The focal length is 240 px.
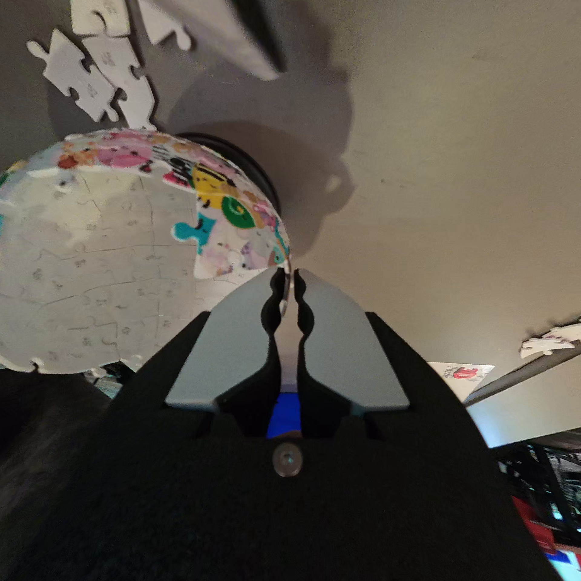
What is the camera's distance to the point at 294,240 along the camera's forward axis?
183 millimetres

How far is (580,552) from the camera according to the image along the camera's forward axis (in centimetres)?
177.8

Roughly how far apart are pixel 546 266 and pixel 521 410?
30.1cm

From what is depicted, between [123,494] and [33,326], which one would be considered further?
[33,326]

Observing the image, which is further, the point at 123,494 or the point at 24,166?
the point at 24,166

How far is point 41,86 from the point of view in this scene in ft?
0.43

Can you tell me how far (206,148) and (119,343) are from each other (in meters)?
0.12

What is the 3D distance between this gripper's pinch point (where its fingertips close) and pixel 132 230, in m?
0.11

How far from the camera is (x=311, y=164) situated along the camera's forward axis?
139 millimetres

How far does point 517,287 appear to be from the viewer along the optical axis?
0.18 m

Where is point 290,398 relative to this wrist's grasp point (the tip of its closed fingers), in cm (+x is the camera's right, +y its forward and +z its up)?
(0.0, 29.9, -20.7)

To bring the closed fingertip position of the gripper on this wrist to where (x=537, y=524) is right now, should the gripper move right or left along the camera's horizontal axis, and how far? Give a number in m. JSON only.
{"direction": "right", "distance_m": 1.841}

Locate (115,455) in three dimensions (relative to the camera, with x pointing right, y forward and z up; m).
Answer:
(-0.038, 0.052, -0.036)

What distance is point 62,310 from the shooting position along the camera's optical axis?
0.418ft

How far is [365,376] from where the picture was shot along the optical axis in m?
0.07

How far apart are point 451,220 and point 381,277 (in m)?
0.06

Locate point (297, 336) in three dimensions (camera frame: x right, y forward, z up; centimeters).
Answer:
(0.8, 29.1, -5.5)

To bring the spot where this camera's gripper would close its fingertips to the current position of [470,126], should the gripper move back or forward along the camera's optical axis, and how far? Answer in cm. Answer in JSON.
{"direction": "back", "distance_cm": 2.9}

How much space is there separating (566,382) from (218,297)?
0.38 m

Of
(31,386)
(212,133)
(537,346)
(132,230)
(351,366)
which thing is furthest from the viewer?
(31,386)

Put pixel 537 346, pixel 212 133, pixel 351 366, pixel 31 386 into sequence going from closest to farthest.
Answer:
pixel 351 366, pixel 212 133, pixel 537 346, pixel 31 386

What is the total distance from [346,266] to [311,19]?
13.6 centimetres

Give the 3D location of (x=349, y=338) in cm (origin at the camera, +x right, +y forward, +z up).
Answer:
(2.0, 8.3, -1.6)

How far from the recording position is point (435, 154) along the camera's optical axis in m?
0.12

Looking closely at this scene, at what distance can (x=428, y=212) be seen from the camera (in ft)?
0.49

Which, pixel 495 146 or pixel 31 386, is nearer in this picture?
pixel 495 146

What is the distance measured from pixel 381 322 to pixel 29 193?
4.71 inches
